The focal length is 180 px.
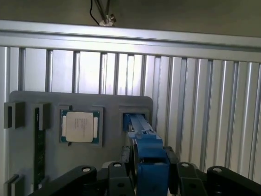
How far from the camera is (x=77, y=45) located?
26.3 cm

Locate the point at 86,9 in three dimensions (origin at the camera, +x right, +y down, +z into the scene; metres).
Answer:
(-0.260, -0.526, 1.064)

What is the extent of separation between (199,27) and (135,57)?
98.0cm

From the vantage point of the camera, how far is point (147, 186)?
11.0 centimetres

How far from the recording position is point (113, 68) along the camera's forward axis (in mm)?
268

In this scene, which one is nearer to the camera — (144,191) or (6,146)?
(144,191)

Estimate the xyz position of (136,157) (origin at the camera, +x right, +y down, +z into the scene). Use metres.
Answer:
(0.004, 0.038, 0.115)

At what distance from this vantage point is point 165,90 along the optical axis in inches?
10.68

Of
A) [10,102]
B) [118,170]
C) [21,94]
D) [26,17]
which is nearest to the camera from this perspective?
[118,170]

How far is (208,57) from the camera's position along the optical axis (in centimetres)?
26.9

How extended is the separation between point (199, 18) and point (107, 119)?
1061 millimetres

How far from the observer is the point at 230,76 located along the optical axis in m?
0.273

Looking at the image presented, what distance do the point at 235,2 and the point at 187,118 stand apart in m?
1.159

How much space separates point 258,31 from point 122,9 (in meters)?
0.847

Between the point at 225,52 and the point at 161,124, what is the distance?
146 millimetres

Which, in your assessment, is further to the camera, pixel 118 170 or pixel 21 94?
pixel 21 94

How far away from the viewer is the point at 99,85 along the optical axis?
269 millimetres

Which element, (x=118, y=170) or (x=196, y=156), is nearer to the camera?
(x=118, y=170)

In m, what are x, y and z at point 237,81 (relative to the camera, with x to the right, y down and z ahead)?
(0.165, -0.025, 0.274)

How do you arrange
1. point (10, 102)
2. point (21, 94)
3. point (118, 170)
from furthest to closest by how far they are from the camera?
point (21, 94) → point (10, 102) → point (118, 170)

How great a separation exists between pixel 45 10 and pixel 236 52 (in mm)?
1120

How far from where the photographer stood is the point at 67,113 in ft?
0.819

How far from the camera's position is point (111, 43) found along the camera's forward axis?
0.265 metres
